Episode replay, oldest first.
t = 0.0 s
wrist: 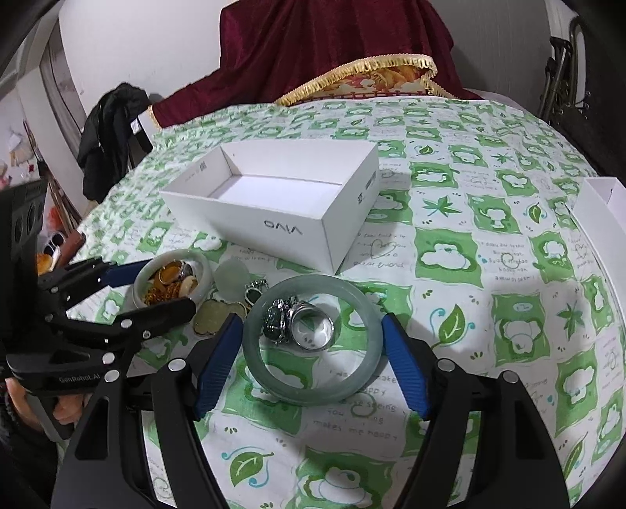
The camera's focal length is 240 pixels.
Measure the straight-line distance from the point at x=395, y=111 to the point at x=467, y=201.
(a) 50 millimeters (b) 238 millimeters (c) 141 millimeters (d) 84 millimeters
b
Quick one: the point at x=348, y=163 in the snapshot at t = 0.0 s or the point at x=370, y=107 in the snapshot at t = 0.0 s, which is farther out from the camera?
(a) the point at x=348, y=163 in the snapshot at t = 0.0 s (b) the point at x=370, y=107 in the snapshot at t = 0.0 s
b
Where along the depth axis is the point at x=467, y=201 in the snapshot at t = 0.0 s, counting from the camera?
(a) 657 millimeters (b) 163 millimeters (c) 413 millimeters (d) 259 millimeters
b
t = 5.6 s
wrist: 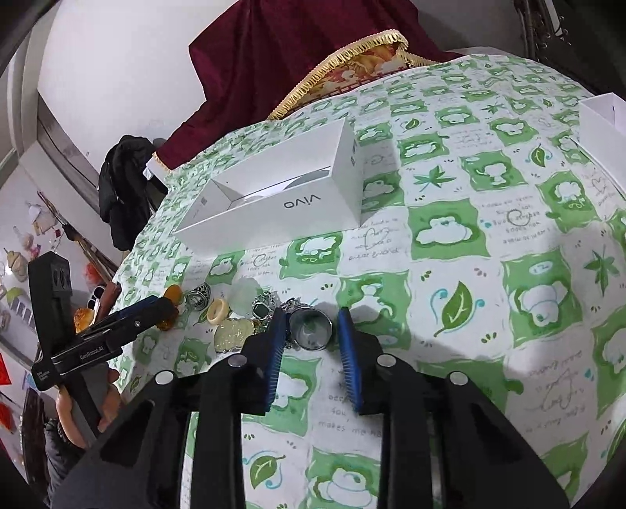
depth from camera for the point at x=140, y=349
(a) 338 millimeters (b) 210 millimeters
b
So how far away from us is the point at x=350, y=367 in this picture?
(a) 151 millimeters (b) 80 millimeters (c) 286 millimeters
b
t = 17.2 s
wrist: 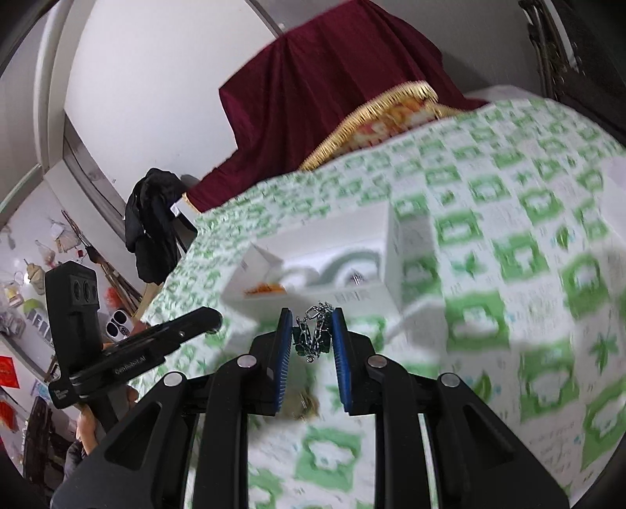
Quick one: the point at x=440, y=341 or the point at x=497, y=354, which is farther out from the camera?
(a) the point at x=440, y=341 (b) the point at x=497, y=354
a
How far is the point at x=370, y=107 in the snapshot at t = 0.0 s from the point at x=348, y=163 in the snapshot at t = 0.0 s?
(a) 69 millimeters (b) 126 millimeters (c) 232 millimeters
c
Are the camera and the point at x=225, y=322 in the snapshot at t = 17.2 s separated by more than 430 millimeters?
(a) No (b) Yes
a
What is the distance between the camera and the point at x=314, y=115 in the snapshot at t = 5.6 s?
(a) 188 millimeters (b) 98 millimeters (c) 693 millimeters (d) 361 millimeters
d
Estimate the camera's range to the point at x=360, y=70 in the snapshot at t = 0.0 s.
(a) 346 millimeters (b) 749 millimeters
a
